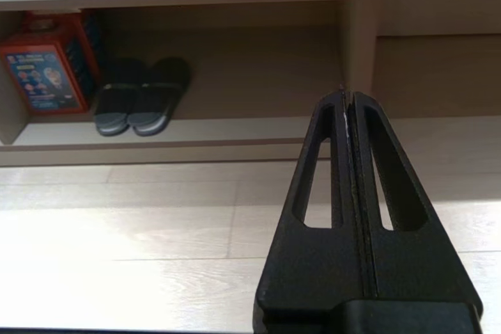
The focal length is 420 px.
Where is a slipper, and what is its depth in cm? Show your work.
Location: (165, 84)
Edges: (141, 87), (176, 105)
Size in the image = √((176 - 141)² + (105 - 87)²) = 39 px
True size ≈ 10.2 cm
Depth = focal length · true size / size in the image = 420 · 10.2 / 39 = 109.8 cm
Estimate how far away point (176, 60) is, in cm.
112.1
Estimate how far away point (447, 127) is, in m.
1.05
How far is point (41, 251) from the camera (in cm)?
83.1
